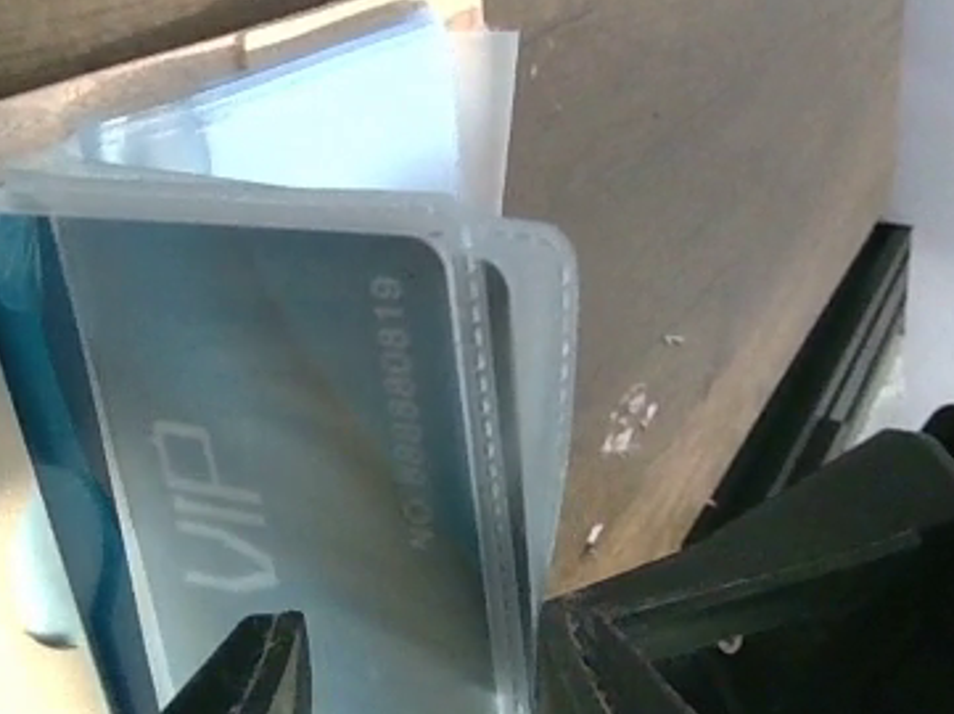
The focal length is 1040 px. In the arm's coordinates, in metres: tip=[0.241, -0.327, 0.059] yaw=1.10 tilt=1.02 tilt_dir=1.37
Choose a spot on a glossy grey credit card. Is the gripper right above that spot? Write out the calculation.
Glossy grey credit card: at (276, 366)
Going straight down, the gripper lands at: (180, 587)
Gap right in the image ≈ -0.001 m
Gap up in the image ≈ 0.028 m
Image right, in the arm's axes = (cos(yaw), sin(yaw)) = (cos(1.10), sin(1.10)) = (0.454, 0.891)
Image up, in the arm's axes = (-sin(yaw), cos(yaw)) = (-0.891, 0.454)
Move = gap right × image right + gap up × image up = -0.001 × (0.454, 0.891) + 0.028 × (-0.891, 0.454) = (-0.025, 0.012) m
Target = tip + move = (0.241, -0.327) + (-0.025, 0.012) = (0.216, -0.315) m
Length of the move = √((-0.025)² + 0.012²) = 0.028 m
Lined up (within 0.02 m)? 0.028 ≥ 0.02, so no
